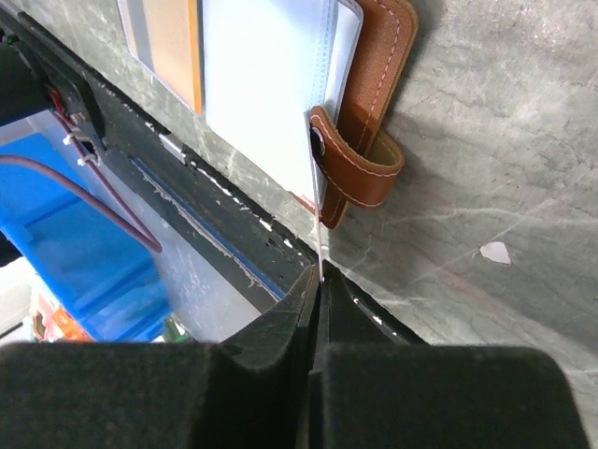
[request] Depth-wise, which is further back, the spot at pixel 482,50 or the spot at pixel 202,258?
[A] the spot at pixel 482,50
[B] the spot at pixel 202,258
[reply] B
[request] Depth-wise, which is further back, the spot at pixel 119,191 or the spot at pixel 22,176?
[A] the spot at pixel 119,191
[B] the spot at pixel 22,176
[reply] B
[request] Depth-wise, which is further back, the spot at pixel 448,46 or the spot at pixel 100,194?
[A] the spot at pixel 100,194
[B] the spot at pixel 448,46
[reply] A
[request] Give me the range from the camera to the spot at pixel 330,152.
[A] 126 mm
[B] 21 mm
[C] 39 mm
[D] 70 mm
[reply] A
[request] How far apart are the spot at pixel 100,194 and the spot at pixel 22,176 in real space, point to point?
[A] 190 mm
[B] 108 mm
[reply] B
